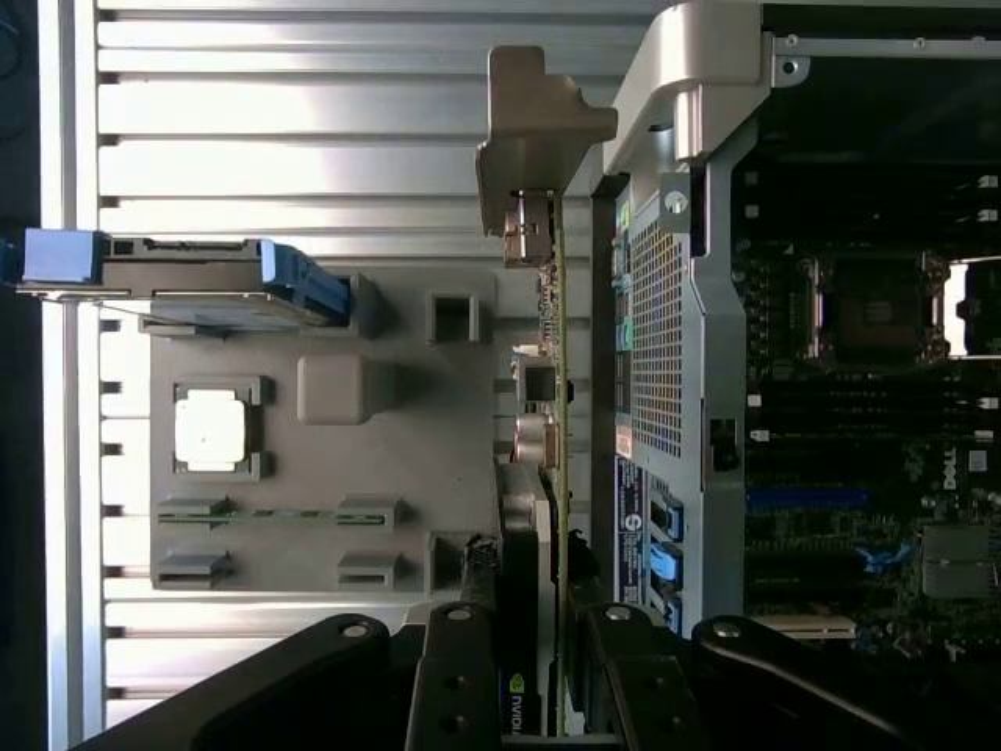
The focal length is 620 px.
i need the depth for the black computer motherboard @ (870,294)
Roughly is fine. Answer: 38 centimetres
